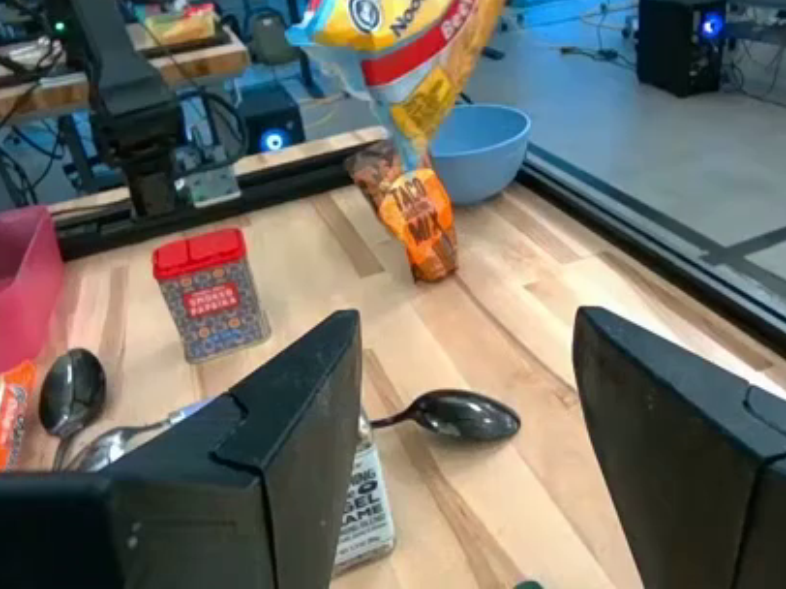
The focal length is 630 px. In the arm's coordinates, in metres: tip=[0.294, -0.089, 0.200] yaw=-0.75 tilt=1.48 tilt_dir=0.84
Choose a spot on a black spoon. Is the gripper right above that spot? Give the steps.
Black spoon: pixel (72, 388)
Going straight down, the gripper lands: below the picture
Error right in the picture: about -0.281 m
Error up in the picture: about 0.244 m
Picture right, in the arm's axes = (cos(yaw), sin(yaw)) = (cos(-0.75), sin(-0.75)) = (0.732, -0.682)
Picture up, in the arm's axes = (-sin(yaw), cos(yaw)) = (0.682, 0.732)
Move = error right * picture right + error up * picture up = -0.281 * (0.732, -0.682) + 0.244 * (0.682, 0.732) = (-0.039, 0.370) m
Goal = tip + move = (0.294, -0.089) + (-0.039, 0.370) = (0.255, 0.281) m
Distance to move = sqrt((-0.039)^2 + 0.370^2) = 0.372 m
Lined up (within 0.02 m)? 0.372 >= 0.02, so no
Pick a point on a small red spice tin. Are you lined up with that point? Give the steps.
Small red spice tin: pixel (202, 272)
Going straight down, the gripper lands: below the picture
Error right in the picture: about -0.190 m
Error up in the picture: about 0.297 m
Picture right, in the arm's axes = (cos(yaw), sin(yaw)) = (cos(-0.75), sin(-0.75)) = (0.732, -0.682)
Picture up, in the arm's axes = (-sin(yaw), cos(yaw)) = (0.682, 0.732)
Move = error right * picture right + error up * picture up = -0.190 * (0.732, -0.682) + 0.297 * (0.682, 0.732) = (0.063, 0.347) m
Goal = tip + move = (0.294, -0.089) + (0.063, 0.347) = (0.357, 0.258) m
Distance to move = sqrt(0.063^2 + 0.347^2) = 0.353 m
Lined up (within 0.02 m)? 0.353 >= 0.02, so no
